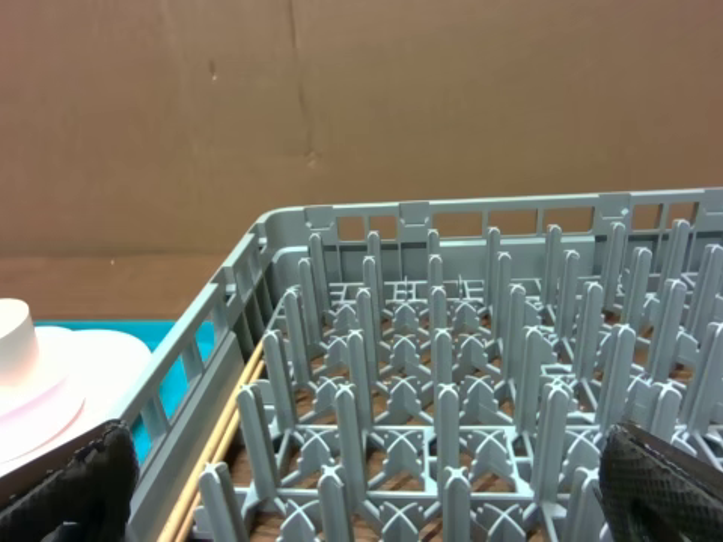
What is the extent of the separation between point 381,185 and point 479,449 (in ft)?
1.231

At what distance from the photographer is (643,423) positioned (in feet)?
0.962

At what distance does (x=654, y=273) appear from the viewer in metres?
0.465

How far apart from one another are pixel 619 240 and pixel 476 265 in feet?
0.435

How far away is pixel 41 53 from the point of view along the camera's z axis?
57.7 cm

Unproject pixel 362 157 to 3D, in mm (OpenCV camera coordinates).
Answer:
(1, -135, 581)

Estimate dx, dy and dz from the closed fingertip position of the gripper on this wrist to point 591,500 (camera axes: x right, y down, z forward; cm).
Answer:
(11.6, 8.2, 15.0)

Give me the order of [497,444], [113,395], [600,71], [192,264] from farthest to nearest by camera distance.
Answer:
[192,264] → [600,71] → [113,395] → [497,444]

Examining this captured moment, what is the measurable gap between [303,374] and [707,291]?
318 mm

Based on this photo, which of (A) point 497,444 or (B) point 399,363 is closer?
(A) point 497,444

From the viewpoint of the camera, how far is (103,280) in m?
0.620

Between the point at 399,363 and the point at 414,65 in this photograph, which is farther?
the point at 414,65

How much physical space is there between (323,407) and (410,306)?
145 millimetres

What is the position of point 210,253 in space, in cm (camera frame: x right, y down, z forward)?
(-20.5, -2.4, 66.4)

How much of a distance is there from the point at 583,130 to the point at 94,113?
0.580 metres

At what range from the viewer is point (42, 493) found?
7.0cm

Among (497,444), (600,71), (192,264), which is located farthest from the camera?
(192,264)

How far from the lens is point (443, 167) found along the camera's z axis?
22.59 inches

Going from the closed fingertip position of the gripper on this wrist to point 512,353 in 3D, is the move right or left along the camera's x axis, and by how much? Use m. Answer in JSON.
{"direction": "right", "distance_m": 0.111}

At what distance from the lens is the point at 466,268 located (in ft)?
1.606

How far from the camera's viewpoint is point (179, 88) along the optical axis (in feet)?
1.880

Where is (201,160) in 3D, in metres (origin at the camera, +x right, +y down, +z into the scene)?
(-0.199, -0.138, 0.609)

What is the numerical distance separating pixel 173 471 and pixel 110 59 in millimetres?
502

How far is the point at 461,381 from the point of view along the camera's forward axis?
37.8cm

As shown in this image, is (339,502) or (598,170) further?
(598,170)

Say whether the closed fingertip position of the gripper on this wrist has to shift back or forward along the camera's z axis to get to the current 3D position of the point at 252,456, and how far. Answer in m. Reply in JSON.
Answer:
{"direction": "forward", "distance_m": 0.177}

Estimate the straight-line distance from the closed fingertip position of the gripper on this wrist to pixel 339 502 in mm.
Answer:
158
